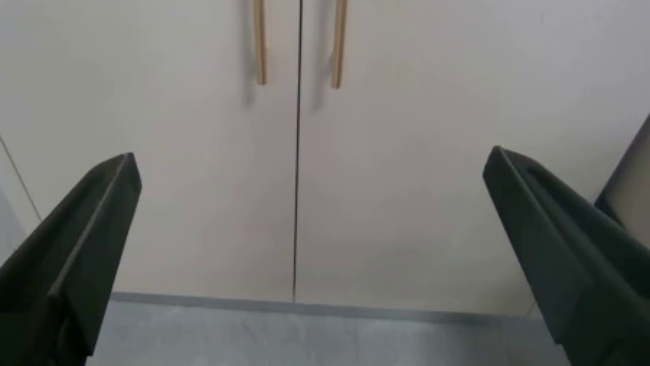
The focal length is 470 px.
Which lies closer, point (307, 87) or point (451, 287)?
point (307, 87)

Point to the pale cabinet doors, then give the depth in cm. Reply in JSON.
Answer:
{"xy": [397, 137], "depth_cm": 56.7}

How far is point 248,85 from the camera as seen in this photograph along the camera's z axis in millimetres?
511

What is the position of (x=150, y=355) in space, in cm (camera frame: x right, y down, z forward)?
(-32.4, 31.8, 82.9)

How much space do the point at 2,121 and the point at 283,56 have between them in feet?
1.198

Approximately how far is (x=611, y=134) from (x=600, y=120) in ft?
0.101

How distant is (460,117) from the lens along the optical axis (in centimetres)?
54.9

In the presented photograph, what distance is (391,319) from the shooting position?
934mm

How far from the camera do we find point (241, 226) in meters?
0.674

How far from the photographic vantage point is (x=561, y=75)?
51.7 cm

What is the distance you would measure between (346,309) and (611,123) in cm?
55.6

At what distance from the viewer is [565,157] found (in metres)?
0.597

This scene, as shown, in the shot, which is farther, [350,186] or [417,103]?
[350,186]

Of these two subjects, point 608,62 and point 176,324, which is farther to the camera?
point 176,324

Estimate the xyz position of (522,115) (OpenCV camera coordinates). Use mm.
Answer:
(219, -76, 550)

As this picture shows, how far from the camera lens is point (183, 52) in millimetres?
481

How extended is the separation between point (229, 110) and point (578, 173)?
1.446 feet

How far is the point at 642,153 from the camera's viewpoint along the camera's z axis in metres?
0.603
